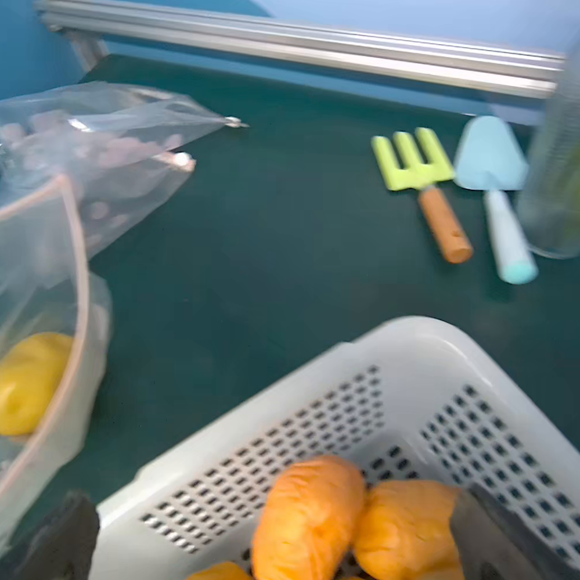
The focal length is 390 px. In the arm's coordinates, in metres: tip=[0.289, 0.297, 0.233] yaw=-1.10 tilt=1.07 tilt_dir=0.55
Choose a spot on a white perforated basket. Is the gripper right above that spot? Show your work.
White perforated basket: at (422, 335)
Spot straight below the gripper: (305, 556)
Gap right in the image ≈ 0.078 m
Gap up in the image ≈ 0.107 m
Image right, in the arm's axes = (cos(yaw), sin(yaw)) = (cos(-1.10), sin(-1.10)) = (0.454, -0.891)
Image up, in the arm's axes = (-sin(yaw), cos(yaw)) = (0.891, 0.454)
Move = gap right × image right + gap up × image up = 0.078 × (0.454, -0.891) + 0.107 × (0.891, 0.454) = (0.131, -0.021) m
Target = tip + move = (0.289, 0.297) + (0.131, -0.021) = (0.420, 0.276) m
Distance to move = √(0.131² + (-0.021)²) = 0.133 m
Lined up (within 0.02 m)? 0.133 ≥ 0.02, so no
